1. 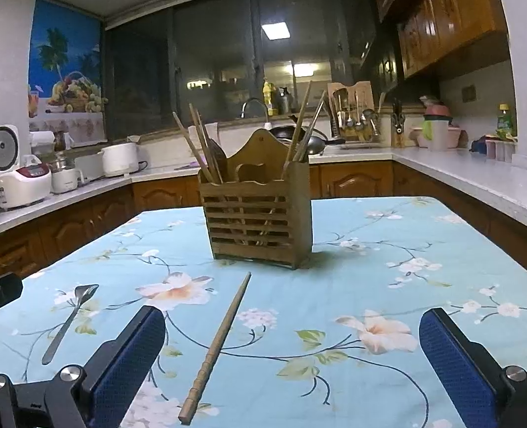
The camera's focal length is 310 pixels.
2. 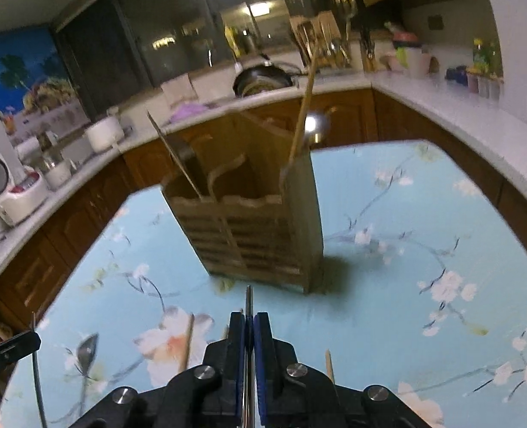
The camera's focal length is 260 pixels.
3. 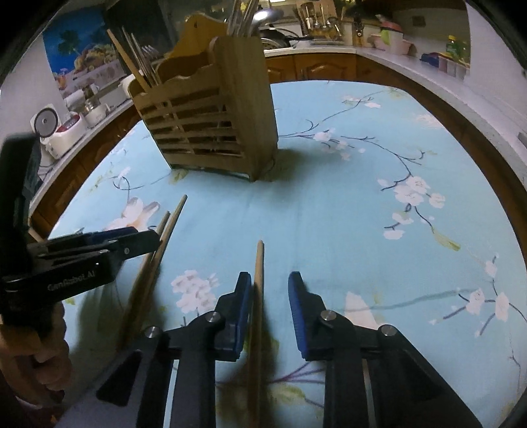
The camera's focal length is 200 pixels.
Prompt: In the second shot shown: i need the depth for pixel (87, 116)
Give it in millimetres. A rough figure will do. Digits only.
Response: 1897

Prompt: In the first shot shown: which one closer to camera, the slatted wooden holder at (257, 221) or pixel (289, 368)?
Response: pixel (289, 368)

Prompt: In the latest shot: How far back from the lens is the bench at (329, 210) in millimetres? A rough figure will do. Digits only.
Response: 155

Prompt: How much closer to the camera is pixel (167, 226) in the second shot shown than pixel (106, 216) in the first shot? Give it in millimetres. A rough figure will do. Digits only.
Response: 960

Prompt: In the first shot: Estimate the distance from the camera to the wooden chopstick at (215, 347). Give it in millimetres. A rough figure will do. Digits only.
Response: 250

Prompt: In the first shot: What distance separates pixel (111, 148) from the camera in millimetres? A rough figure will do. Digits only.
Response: 1820

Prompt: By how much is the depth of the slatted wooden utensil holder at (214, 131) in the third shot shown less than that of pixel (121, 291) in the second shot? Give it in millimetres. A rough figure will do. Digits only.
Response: 185

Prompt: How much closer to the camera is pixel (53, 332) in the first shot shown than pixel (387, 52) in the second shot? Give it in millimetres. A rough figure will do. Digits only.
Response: 967

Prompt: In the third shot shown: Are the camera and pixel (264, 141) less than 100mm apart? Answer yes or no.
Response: no

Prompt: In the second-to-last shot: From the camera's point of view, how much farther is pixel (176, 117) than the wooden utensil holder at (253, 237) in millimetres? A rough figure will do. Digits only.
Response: 1189

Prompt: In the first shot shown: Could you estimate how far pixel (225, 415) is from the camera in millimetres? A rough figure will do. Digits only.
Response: 174

